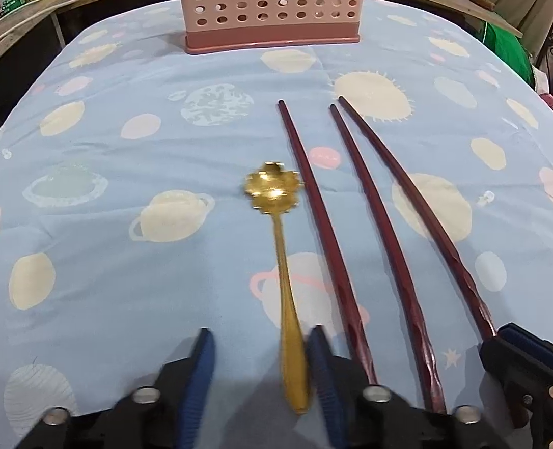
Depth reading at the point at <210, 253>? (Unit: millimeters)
145 mm.
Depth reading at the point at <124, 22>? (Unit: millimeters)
359 mm.
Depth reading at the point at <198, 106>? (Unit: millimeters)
212 mm.
